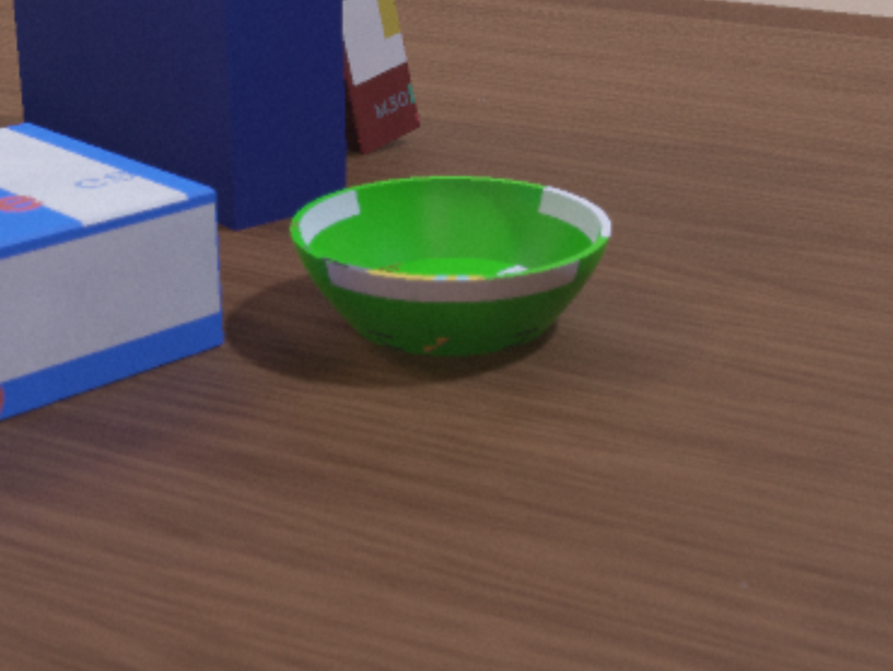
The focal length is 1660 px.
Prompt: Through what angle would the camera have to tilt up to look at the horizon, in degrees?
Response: 23

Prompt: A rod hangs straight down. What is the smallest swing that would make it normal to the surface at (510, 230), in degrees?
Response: 59

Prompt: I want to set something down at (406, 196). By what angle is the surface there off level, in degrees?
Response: 71

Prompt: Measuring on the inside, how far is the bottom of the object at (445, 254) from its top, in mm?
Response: 16

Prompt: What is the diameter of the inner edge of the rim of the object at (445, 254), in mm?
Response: 62

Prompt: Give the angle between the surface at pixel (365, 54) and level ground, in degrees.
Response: 90

